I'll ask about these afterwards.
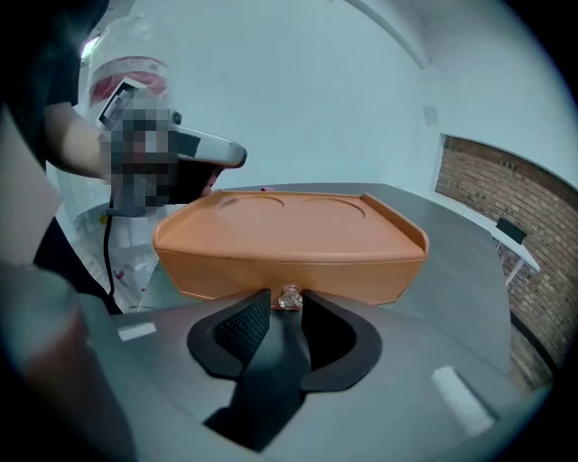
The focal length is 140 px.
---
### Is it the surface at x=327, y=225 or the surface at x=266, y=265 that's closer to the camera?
The surface at x=266, y=265.

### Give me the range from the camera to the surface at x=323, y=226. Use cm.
12.6 cm.

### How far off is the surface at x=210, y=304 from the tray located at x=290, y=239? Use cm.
7.4 cm.

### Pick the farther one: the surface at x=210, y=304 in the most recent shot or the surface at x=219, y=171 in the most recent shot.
The surface at x=219, y=171 in the most recent shot.

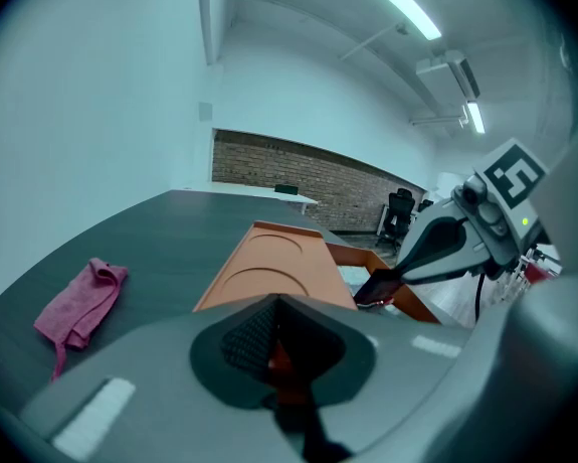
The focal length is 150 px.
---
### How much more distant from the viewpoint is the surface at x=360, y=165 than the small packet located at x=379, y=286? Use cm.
209.6 cm.

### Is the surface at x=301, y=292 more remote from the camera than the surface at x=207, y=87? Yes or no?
No.

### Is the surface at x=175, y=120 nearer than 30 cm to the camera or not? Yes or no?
No.

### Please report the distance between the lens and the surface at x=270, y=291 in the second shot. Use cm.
13.6 cm.

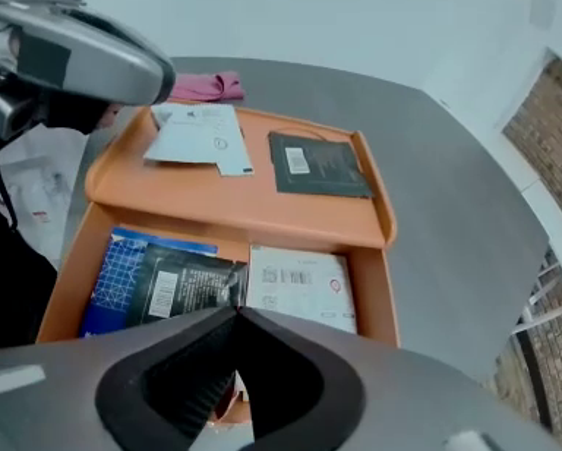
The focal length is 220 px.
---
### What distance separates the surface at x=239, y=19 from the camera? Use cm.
40.3 cm.

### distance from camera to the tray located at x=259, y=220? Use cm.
15.6 cm.

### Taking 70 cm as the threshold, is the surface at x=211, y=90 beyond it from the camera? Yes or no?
No.

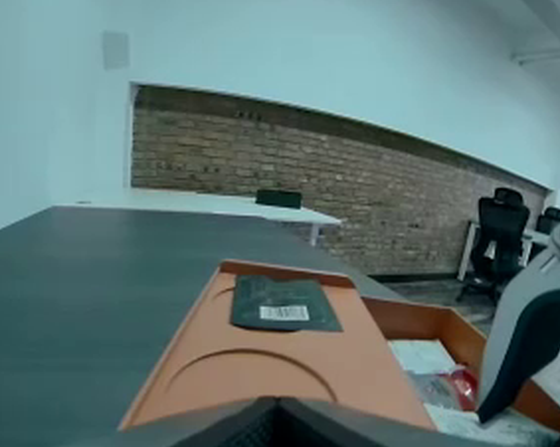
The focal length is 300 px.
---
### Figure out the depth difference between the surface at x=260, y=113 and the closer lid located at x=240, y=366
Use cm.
175.7 cm.

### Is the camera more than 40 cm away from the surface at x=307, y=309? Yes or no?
No.

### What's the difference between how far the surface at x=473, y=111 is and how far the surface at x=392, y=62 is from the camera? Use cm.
37.2 cm.

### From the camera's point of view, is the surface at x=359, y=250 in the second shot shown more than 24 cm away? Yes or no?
Yes.

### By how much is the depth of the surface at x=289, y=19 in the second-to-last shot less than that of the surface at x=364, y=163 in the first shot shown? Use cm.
29.3 cm.

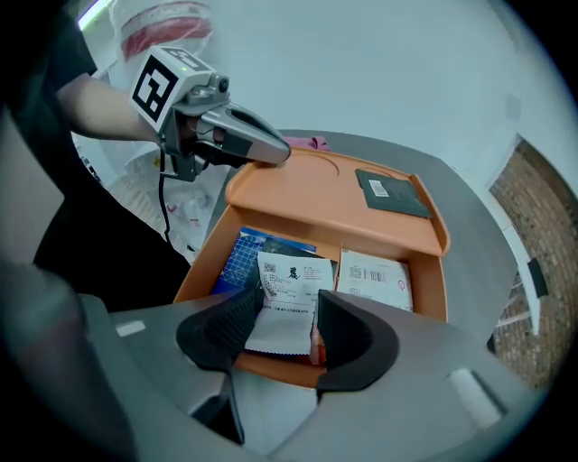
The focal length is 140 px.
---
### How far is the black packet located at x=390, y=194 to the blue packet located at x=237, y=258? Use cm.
19.4 cm.

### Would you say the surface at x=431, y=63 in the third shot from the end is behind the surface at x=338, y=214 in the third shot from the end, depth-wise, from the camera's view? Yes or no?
Yes.

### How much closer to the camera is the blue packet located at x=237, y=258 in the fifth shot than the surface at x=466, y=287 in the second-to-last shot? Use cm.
233.7 cm.

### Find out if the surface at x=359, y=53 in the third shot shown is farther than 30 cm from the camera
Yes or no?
Yes.

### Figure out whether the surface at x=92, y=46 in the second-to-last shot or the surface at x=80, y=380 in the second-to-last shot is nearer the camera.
The surface at x=80, y=380 in the second-to-last shot.

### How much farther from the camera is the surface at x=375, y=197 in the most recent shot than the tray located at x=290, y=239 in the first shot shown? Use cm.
2.4 cm.

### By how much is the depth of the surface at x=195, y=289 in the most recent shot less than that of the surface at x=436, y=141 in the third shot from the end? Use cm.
41.1 cm.

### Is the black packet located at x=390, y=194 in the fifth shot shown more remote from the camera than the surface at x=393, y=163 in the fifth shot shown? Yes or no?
No.

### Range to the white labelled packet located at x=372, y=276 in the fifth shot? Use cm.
13.8 cm.

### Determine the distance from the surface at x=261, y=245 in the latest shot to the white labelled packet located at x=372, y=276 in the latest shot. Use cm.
13.5 cm.

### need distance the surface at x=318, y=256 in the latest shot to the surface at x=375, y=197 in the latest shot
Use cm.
9.5 cm.

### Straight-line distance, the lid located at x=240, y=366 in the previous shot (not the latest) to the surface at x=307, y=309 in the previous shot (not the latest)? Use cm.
8.4 cm.

